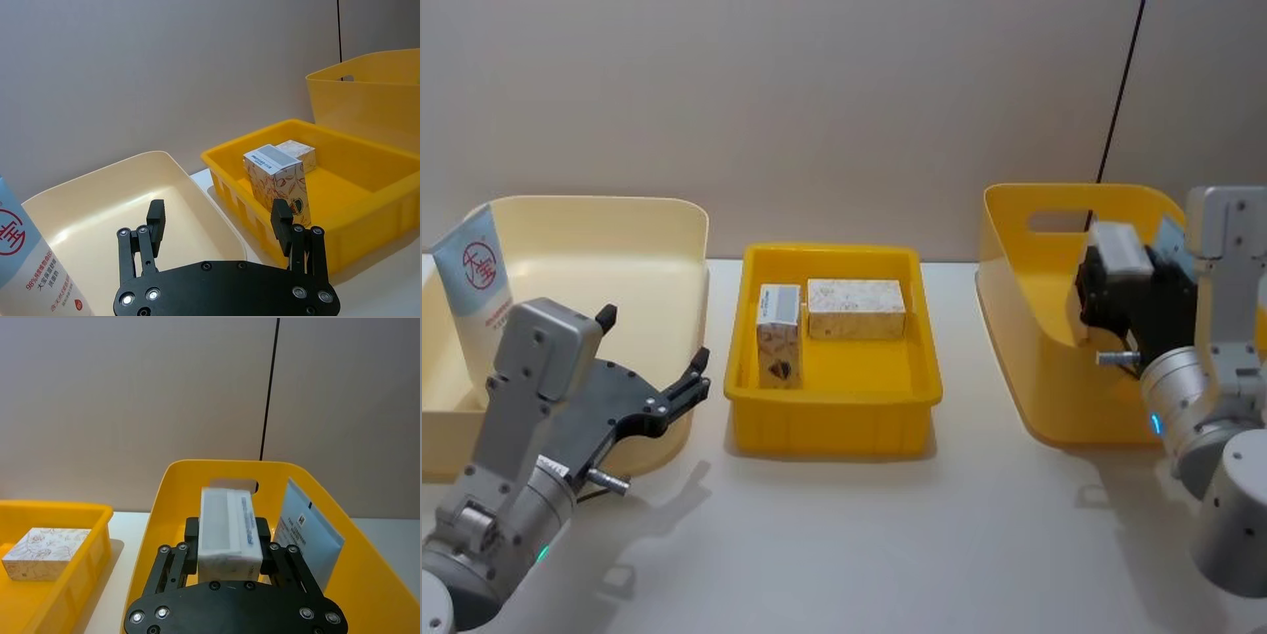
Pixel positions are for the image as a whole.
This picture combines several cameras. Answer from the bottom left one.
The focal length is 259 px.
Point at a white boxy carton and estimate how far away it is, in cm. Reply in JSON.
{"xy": [226, 531], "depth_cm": 15.2}
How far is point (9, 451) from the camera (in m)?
0.414
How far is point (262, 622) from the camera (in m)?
0.103
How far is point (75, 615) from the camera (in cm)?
27.1
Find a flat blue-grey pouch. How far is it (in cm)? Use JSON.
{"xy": [307, 536], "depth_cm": 17.6}
